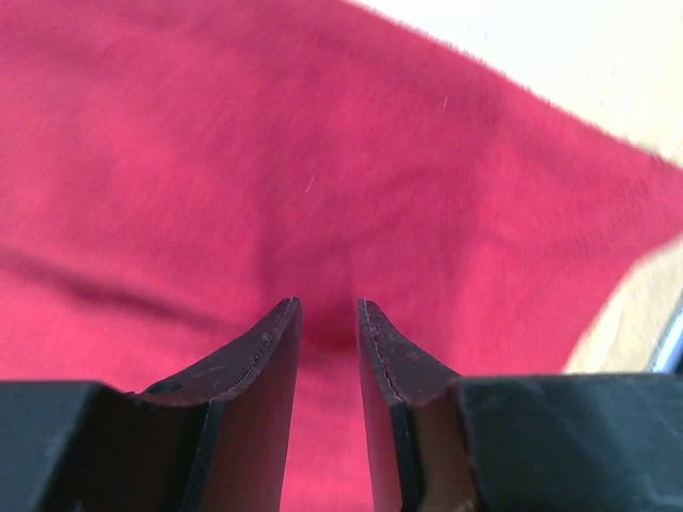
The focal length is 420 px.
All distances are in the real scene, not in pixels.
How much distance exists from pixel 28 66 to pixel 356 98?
9.9 cm

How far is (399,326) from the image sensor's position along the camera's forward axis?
177mm

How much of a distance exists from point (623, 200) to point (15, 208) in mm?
223

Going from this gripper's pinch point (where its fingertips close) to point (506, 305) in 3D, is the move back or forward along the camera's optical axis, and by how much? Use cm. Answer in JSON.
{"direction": "forward", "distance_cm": 2.8}

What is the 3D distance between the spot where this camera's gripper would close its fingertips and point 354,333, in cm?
3.2

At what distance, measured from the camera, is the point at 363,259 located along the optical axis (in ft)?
0.534

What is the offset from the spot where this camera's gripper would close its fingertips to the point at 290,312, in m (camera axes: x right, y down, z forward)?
(-0.011, -0.001, -0.021)

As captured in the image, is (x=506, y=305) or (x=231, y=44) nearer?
(x=231, y=44)

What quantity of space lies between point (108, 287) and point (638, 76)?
20.3 cm

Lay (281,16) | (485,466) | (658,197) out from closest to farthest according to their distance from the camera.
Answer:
(485,466)
(281,16)
(658,197)

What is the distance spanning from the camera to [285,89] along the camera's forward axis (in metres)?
0.132

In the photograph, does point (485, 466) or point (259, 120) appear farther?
point (259, 120)

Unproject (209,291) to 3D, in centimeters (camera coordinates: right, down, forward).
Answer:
(-5.2, 1.1, 16.1)

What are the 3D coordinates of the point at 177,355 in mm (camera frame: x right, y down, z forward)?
(-71, 40, 177)

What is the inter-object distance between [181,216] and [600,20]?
0.154 m

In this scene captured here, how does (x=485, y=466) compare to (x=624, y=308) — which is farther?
(x=624, y=308)

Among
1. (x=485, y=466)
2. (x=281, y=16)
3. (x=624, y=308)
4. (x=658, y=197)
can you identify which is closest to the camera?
(x=485, y=466)

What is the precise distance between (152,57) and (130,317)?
98 mm

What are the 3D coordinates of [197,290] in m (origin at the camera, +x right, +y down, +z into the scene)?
(-0.056, 0.011, 0.160)

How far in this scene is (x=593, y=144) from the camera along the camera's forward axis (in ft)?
0.491

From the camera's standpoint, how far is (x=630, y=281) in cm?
17.4

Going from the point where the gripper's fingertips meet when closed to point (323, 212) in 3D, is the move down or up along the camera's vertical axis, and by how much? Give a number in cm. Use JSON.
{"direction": "up", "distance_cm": 3.4}

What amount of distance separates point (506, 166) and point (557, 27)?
46 mm

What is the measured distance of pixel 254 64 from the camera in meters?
0.128

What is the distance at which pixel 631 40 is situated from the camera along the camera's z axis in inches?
5.35

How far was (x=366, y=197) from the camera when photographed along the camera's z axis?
0.496 ft

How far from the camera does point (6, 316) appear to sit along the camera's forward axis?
0.166m
